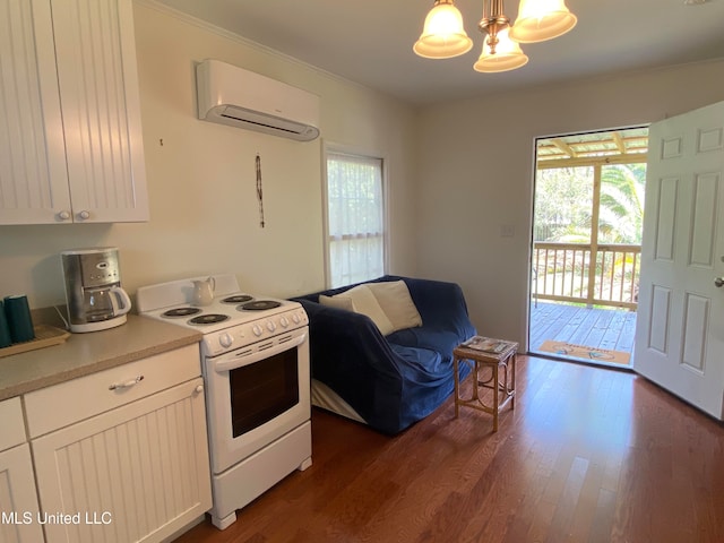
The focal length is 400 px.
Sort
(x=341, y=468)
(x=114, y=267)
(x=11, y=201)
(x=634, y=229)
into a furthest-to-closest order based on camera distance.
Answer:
(x=634, y=229) > (x=341, y=468) > (x=114, y=267) > (x=11, y=201)

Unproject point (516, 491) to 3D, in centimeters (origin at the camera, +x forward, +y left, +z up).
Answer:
(199, -76, -109)

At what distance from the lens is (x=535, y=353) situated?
3.92m

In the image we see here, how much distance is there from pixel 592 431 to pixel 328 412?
1.70 meters

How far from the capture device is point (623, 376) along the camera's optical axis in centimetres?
338

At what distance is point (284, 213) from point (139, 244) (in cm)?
105

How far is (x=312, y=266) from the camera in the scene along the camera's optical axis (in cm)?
320

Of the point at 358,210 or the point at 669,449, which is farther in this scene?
the point at 358,210

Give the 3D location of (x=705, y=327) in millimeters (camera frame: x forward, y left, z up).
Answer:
(2713, -2315, -378)

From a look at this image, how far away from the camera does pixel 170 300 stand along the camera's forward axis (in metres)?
2.18

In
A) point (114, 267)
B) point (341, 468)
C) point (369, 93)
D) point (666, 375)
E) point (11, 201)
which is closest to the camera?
point (11, 201)

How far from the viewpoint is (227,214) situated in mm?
2541

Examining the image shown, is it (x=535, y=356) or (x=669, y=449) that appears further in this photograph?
(x=535, y=356)

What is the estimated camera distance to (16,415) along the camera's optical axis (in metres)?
1.20

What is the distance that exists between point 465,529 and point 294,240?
2.09 metres

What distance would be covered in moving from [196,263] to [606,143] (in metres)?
5.48

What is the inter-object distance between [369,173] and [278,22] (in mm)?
1622

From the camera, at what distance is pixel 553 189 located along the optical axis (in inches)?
247

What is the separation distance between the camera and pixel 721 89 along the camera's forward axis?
2922 millimetres

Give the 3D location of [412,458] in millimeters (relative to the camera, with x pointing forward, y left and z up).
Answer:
(2279, -285, -1061)

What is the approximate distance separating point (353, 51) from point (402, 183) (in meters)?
1.60

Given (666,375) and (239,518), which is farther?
(666,375)

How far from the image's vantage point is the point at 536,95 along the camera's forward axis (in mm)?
3621
